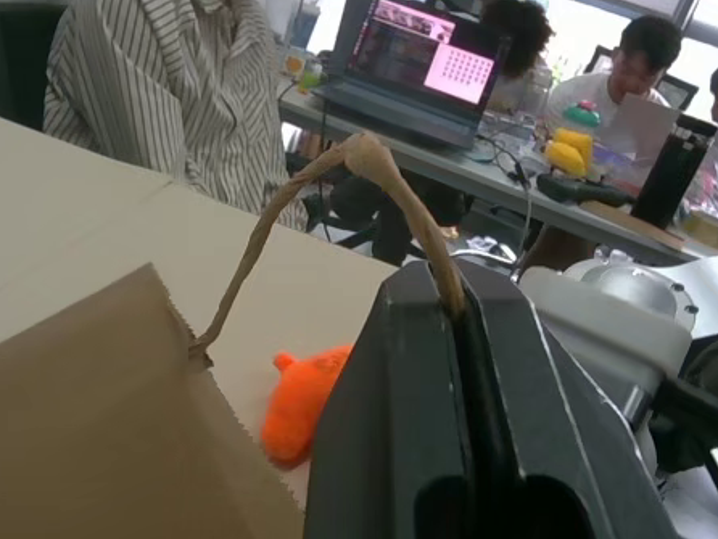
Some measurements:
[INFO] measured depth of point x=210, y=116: 926 millimetres.
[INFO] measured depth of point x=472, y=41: 1272 millimetres.
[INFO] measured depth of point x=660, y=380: 194 millimetres.
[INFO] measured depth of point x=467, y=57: 1283 millimetres.
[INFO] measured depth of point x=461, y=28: 1269 millimetres.
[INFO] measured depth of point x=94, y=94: 850 millimetres.
